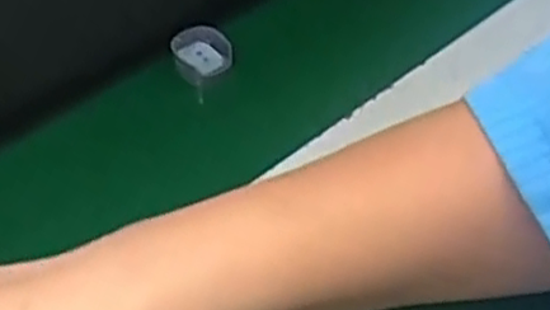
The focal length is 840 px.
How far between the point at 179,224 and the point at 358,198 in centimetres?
5.3

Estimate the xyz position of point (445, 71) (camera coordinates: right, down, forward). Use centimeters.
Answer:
(7.8, -3.8, 38.5)

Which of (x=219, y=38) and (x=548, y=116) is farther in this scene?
(x=219, y=38)

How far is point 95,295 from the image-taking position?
21.6 cm

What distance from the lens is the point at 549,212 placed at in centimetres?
24.6

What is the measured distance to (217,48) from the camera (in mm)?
415

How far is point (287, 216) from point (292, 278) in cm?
1.9

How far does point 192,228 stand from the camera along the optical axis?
0.771ft

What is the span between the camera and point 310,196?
251 mm

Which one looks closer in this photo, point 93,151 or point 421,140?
point 421,140

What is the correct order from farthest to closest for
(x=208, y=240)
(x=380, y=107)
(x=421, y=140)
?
(x=380, y=107) > (x=421, y=140) > (x=208, y=240)

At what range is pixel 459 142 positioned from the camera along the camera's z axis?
10.23 inches

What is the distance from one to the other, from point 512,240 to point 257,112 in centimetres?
24.6

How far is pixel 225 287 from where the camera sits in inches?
8.82

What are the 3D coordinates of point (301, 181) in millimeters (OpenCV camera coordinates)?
(8, 8, 259)

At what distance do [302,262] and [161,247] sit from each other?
0.125ft

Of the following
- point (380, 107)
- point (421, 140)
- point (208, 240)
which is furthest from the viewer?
point (380, 107)

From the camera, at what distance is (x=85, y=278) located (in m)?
0.219

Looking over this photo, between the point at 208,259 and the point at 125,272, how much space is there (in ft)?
0.070

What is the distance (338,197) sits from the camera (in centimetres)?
24.9

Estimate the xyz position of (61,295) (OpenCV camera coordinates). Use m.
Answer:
(-0.053, 0.035, 0.215)

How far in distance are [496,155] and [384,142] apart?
38 millimetres
